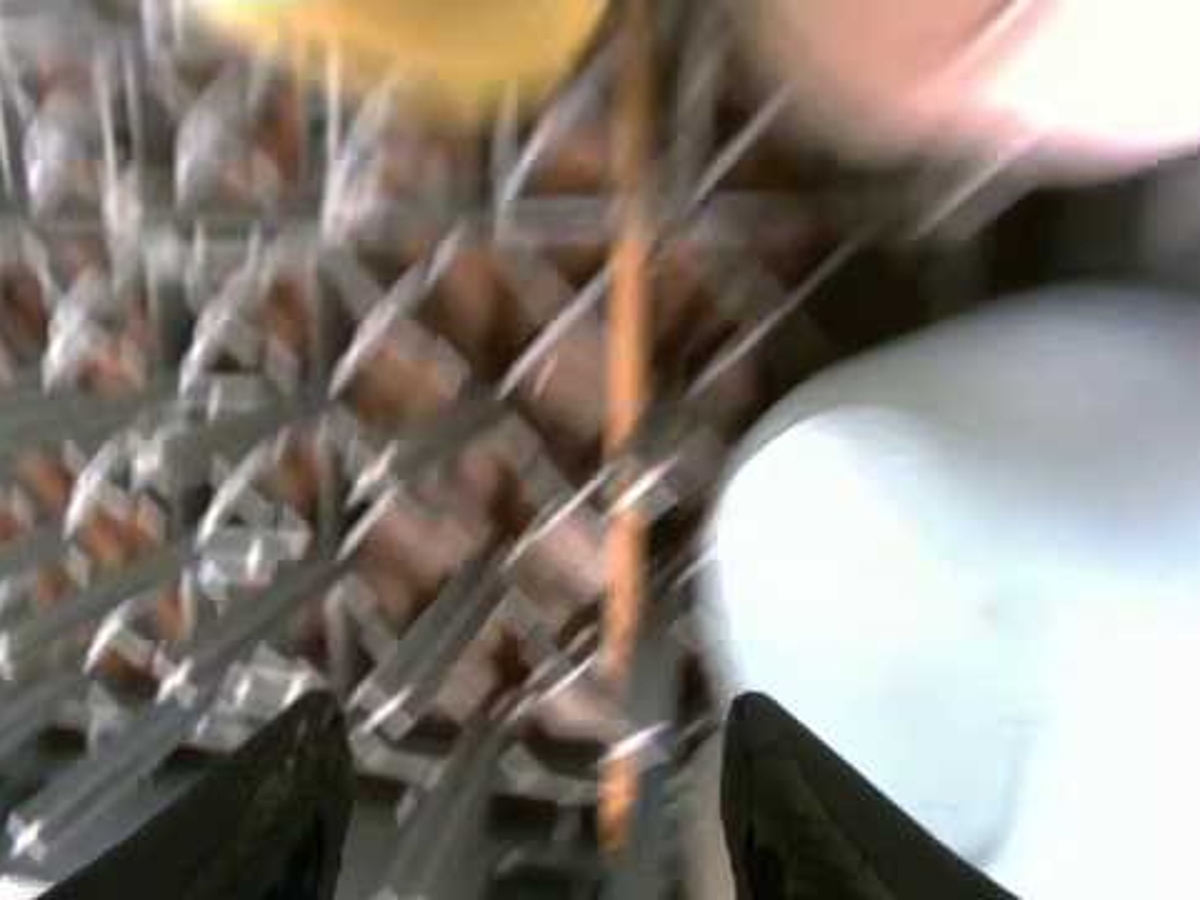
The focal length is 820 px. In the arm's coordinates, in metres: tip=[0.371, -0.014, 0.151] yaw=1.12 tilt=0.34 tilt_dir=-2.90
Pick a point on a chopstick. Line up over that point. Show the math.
Chopstick: at (626, 376)
Spot straight below the gripper: (630, 475)
Error right in the picture ≈ -0.002 m
Error up in the picture ≈ 0.029 m
Picture right, in the arm's axes = (cos(yaw), sin(yaw)) = (cos(1.12), sin(1.12)) = (0.436, 0.900)
Picture up, in the arm's axes = (-sin(yaw), cos(yaw)) = (-0.900, 0.436)
Move = error right × picture right + error up × picture up = -0.002 × (0.436, 0.900) + 0.029 × (-0.900, 0.436) = (-0.027, 0.011) m
Goal = tip + move = (0.371, -0.014) + (-0.027, 0.011) = (0.344, -0.003) m
Length of the move = √((-0.027)² + 0.011²) = 0.029 m
Lined up before moving (within 0.02 m)? 0.029 ≥ 0.02, so no
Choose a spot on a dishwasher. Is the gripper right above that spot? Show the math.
Dishwasher: at (16, 501)
Spot straight below the gripper: (630, 475)
Error right in the picture ≈ -0.221 m
Error up in the picture ≈ -0.025 m
Picture right, in the arm's axes = (cos(yaw), sin(yaw)) = (cos(1.12), sin(1.12)) = (0.436, 0.900)
Picture up, in the arm's axes = (-sin(yaw), cos(yaw)) = (-0.900, 0.436)
Move = error right × picture right + error up × picture up = -0.221 × (0.436, 0.900) + (-0.025) × (-0.900, 0.436) = (-0.074, -0.210) m
Goal = tip + move = (0.371, -0.014) + (-0.074, -0.210) = (0.297, -0.224) m
Length of the move = √((-0.074)² + (-0.210)²) = 0.223 m
Lined up (within 0.02 m)? 0.223 ≥ 0.02, so no
